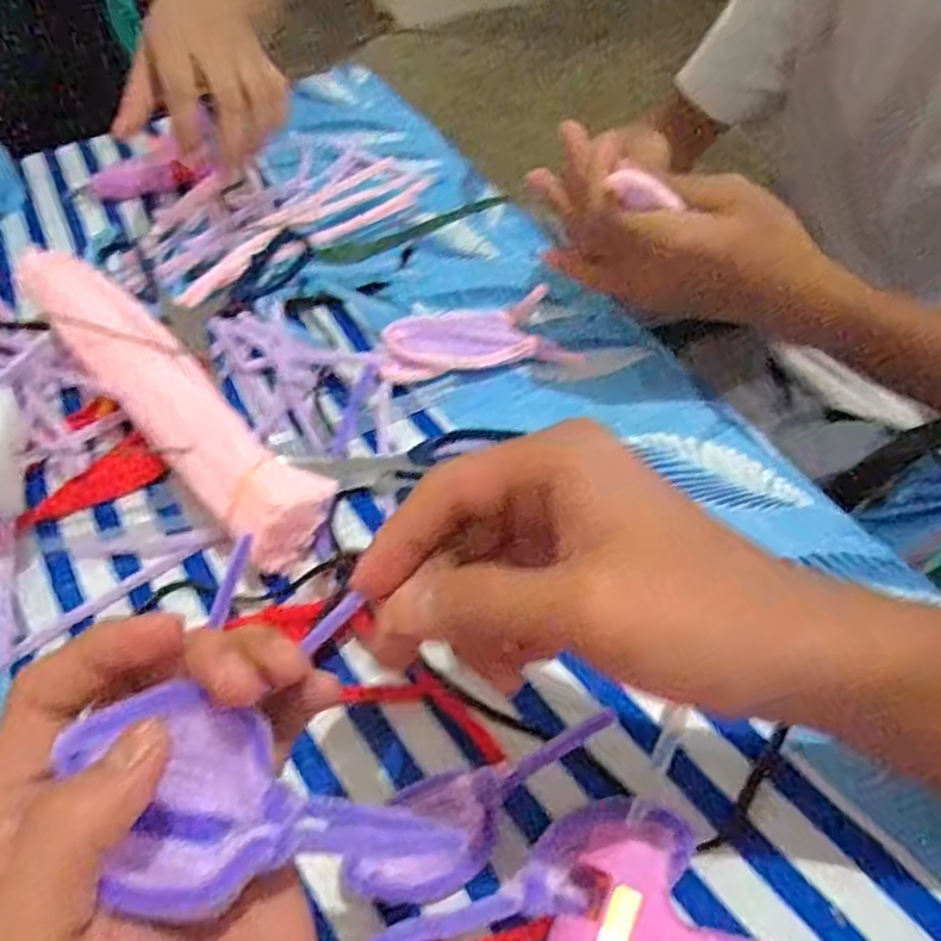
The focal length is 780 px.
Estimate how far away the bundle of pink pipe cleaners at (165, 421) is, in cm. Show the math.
Edges: (16, 266), (312, 540)
True size ≈ 23.6 cm
Size in pixels = √((312 - 16)² + (540 - 266)²) = 403 px
Distance = focal length · true size / size in pixels = 780 · 23.6 / 403 = 45.7 cm
